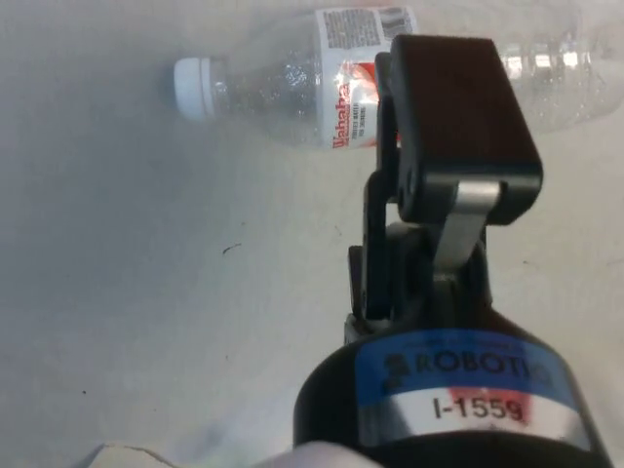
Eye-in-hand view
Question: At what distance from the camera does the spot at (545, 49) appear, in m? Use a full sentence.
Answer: The spot at (545, 49) is at a depth of 0.284 m.

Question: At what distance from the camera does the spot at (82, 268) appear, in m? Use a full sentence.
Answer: The spot at (82, 268) is at a depth of 0.428 m.

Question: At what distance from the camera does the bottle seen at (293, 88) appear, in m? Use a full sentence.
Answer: The bottle seen at (293, 88) is at a depth of 0.285 m.

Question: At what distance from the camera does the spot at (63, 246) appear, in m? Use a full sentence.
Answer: The spot at (63, 246) is at a depth of 0.413 m.

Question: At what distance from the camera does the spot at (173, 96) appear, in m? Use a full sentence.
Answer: The spot at (173, 96) is at a depth of 0.345 m.

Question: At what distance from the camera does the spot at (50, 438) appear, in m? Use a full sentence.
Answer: The spot at (50, 438) is at a depth of 0.568 m.

